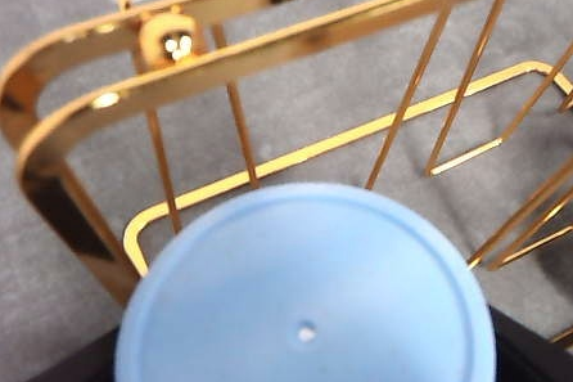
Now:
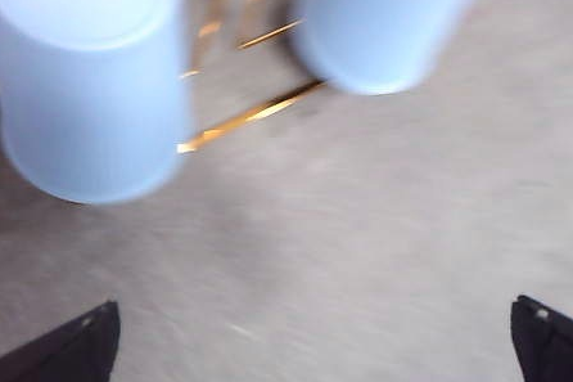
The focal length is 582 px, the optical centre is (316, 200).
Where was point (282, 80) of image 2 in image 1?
[549, 310]
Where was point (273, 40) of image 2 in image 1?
[539, 251]
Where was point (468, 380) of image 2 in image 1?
out of view
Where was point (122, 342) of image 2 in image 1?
on the gripper
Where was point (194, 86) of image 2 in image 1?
hidden
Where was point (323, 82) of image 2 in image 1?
out of view
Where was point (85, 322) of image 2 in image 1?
on the gripper
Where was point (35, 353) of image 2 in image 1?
on the gripper
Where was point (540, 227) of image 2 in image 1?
out of view
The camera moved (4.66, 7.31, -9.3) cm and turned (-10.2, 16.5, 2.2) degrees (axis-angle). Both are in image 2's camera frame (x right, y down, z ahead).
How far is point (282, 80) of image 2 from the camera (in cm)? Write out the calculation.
Match in image 1: (549, 310)
Lens distortion: small
With the camera's turn undone = (549, 310) rotated by (10.2, -16.5, -2.2) degrees = (370, 195)
Shift in y = 195 - 80 = 115 px
Pixels from centre = 195 - 200 = -5 px
Depth = (focal length · move down - pixels from centre · move ahead) / shift = (582 · 7.31 - (-5) · (-9.3)) / 115 = (4254.42 - 46.5) / 115 = 4207.92 / 115 = 36.6 cm
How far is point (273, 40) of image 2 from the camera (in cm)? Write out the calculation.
Match in image 1: (539, 251)
Lens distortion: small
With the camera's turn undone = (539, 251) rotated by (10.2, -16.5, -2.2) degrees = (361, 142)
Shift in y = 142 - 40 = 102 px
Pixels from centre = 142 - 200 = -58 px
Depth = (focal length · move down - pixels from centre · move ahead) / shift = (582 · 7.31 - (-58) · (-9.3)) / 102 = (4254.42 - 539.4) / 102 = 3715.02 / 102 = 36.4 cm
